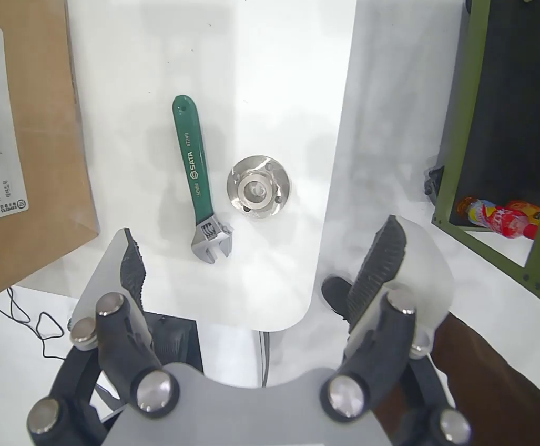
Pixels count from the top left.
(1) Could you estimate how far the flange at pixel (x=258, y=186) is from the camera in cm?
Solution: 22.4 cm.
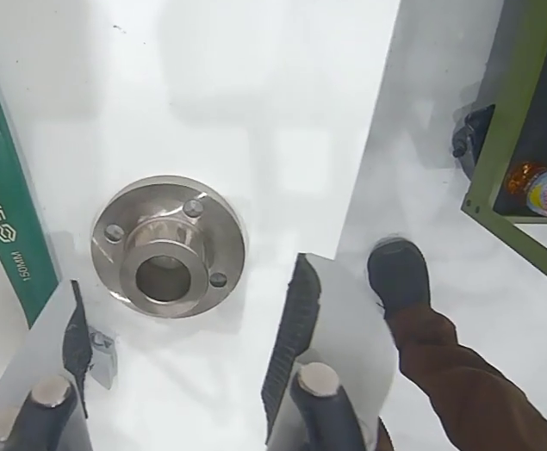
(2) Could you estimate how far the round steel flange at pixel (x=169, y=244) is from the camera in cm?
Solution: 13.4 cm.
